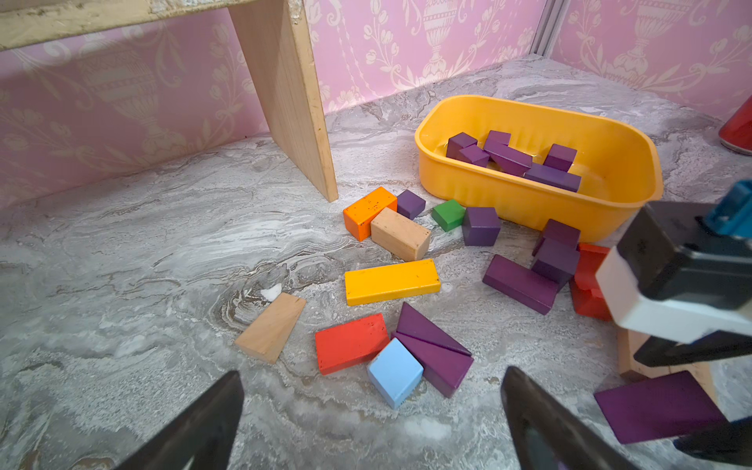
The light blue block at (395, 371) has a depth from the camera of 19 cm.
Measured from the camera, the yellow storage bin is 32 cm away.
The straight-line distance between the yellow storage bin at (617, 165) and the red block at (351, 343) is 37 cm.
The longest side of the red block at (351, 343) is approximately 6 cm.
